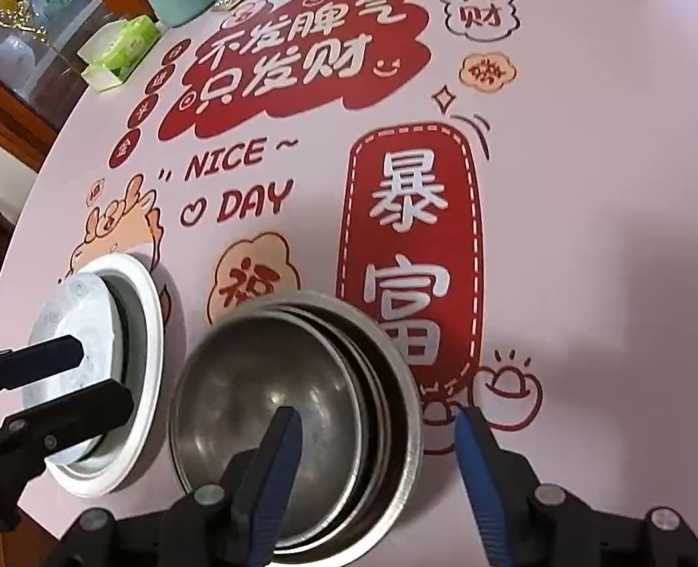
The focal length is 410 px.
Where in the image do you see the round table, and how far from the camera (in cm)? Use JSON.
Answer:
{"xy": [675, 199], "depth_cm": 21.2}

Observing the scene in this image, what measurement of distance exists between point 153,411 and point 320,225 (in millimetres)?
186

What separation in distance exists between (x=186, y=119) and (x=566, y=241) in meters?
0.41

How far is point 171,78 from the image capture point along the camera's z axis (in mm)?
490

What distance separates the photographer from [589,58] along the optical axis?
0.913ft

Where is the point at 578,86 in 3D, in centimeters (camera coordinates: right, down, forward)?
(18.7, -16.9, 27.1)

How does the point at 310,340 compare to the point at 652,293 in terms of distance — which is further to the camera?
the point at 652,293

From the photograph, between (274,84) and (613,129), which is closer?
(613,129)

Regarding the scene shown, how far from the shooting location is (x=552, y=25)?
30.7 centimetres

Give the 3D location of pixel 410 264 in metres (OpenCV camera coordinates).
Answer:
(0.040, -0.013, 0.261)

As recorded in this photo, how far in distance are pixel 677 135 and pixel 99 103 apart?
31.82 inches

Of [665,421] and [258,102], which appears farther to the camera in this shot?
[258,102]

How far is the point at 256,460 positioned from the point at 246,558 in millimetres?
30

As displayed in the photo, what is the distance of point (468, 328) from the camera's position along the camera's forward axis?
232 millimetres

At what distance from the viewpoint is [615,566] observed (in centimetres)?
5.6

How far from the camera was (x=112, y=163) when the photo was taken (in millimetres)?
454

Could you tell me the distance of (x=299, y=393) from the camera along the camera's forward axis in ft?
0.58

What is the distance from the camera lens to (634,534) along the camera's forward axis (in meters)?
0.06
